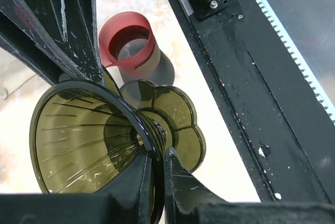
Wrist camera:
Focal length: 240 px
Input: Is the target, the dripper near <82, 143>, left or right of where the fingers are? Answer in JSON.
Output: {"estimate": "left"}
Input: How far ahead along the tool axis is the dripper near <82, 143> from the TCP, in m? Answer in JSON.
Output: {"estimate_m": 0.024}
